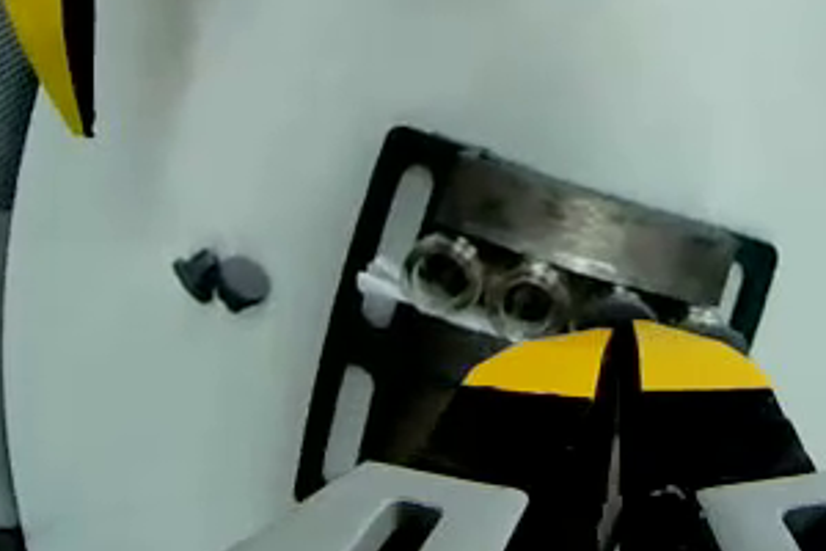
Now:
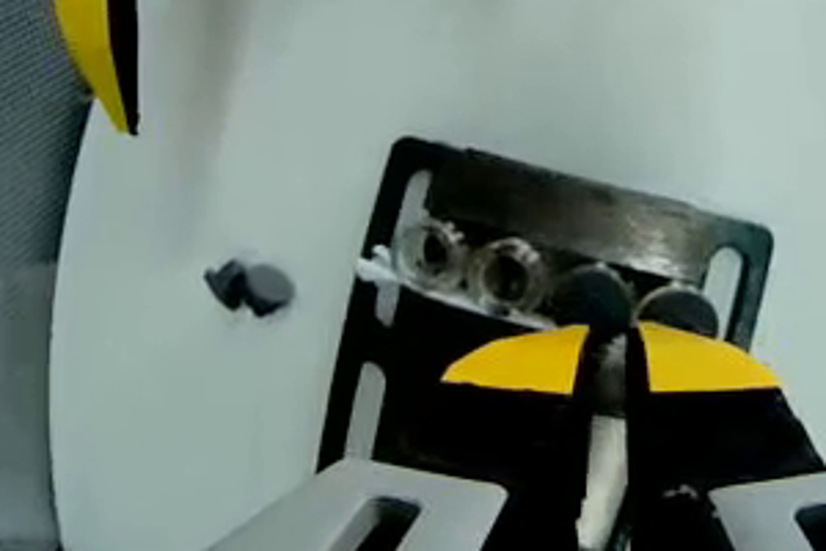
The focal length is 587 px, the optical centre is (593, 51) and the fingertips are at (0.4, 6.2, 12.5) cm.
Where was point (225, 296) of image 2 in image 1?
[196, 289]
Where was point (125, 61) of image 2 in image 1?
[80, 53]
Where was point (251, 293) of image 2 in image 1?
[225, 286]
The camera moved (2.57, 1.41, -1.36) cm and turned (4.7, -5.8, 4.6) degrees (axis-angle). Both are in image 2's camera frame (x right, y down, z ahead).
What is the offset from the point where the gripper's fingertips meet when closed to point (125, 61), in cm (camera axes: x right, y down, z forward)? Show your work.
In image 1: (80, 53)
Lens distortion: too large to triangulate
Estimated depth ≈ 13.9 cm
Right of the camera ≈ -14.5 cm
Down from the camera ≈ 0.3 cm
From the fingertips = (right, down, depth) − fingertips = (-14.5, 0.3, 13.9) − (0.4, 6.2, 12.5) = (-14.9, -5.9, 1.4) cm
If I closed now, would that point be between the fingertips? no
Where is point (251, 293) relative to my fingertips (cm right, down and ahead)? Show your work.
In image 1: (225, 286)
Lens distortion: too large to triangulate
Estimated depth ≈ 17.3 cm
Right of the camera ≈ -12.4 cm
Down from the camera ≈ 8.8 cm
From the fingertips = (right, down, depth) − fingertips = (-12.4, 8.8, 17.3) − (0.4, 6.2, 12.5) = (-12.8, 2.6, 4.8) cm
If I closed now, would that point be between the fingertips? no
